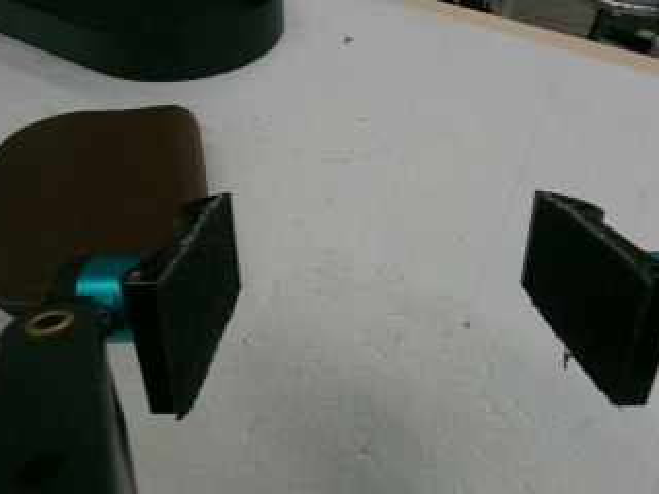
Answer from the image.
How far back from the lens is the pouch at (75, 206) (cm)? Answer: 17.4 cm
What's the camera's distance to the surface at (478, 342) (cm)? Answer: 17.1 cm
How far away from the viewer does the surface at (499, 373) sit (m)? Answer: 0.163 m
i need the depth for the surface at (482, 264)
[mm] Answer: 195 mm
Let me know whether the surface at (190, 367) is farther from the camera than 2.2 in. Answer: yep
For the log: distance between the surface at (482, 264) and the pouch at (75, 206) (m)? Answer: 0.167 m
